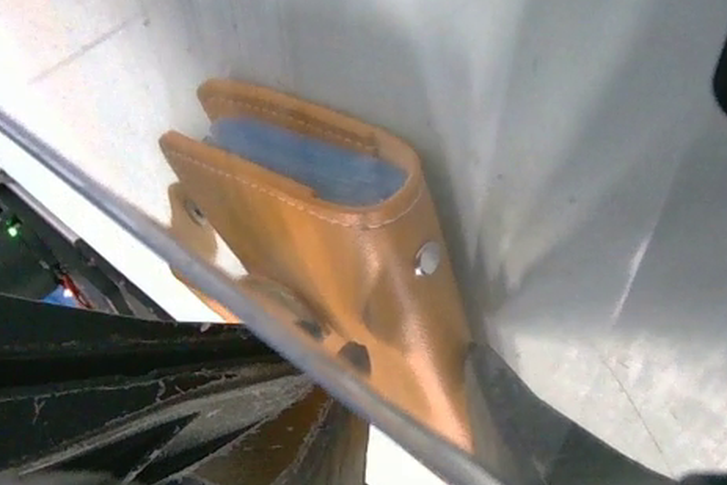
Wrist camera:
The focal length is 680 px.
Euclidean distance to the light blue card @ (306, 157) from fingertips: 2.0 inches
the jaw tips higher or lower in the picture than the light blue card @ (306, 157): lower
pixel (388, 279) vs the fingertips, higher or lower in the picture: higher
